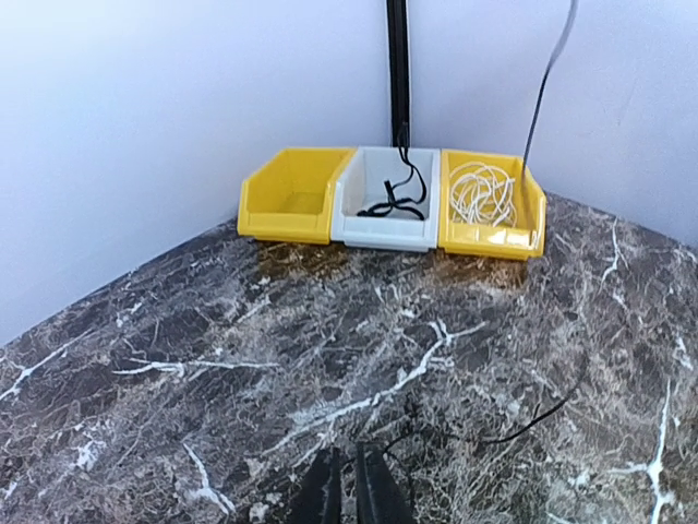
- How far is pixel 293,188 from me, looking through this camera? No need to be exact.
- around 0.59 m
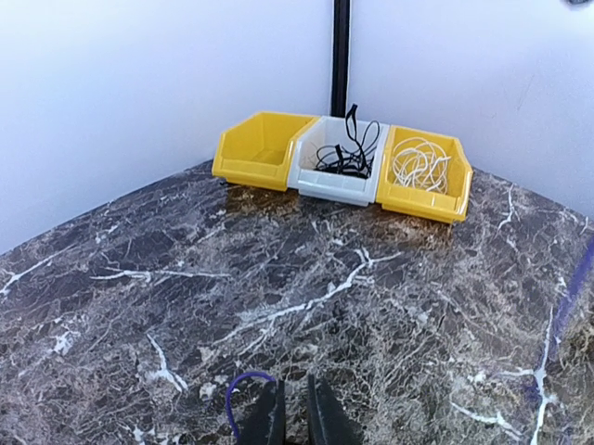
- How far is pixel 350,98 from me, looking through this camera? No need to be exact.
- around 0.81 m
